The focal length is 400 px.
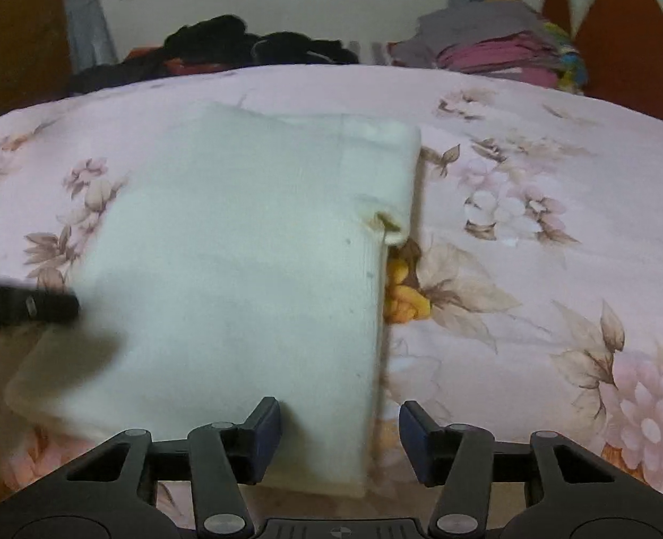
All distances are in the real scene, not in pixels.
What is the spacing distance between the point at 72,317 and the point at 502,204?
0.951 feet

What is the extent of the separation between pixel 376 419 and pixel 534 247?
0.168 meters

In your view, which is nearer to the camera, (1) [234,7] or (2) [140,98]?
(2) [140,98]

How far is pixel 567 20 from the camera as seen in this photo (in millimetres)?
1171

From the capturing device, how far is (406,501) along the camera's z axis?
0.448 ft

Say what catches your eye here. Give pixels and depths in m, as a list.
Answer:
- floral bed [580, 202]: 0.285 m

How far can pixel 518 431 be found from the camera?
15.6 centimetres

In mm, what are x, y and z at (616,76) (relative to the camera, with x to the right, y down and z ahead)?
(925, -678, 946)

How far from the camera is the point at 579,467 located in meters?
0.066

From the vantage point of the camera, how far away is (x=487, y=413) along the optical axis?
0.163 m

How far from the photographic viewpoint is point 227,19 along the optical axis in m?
1.270

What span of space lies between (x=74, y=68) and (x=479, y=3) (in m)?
1.891

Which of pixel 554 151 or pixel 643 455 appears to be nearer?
pixel 643 455

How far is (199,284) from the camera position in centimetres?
19.6

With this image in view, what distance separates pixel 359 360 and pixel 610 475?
0.418 ft

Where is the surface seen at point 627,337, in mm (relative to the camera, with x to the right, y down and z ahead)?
(181, 36, 191)

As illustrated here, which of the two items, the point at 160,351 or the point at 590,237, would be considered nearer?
the point at 160,351

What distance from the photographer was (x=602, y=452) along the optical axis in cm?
14.3
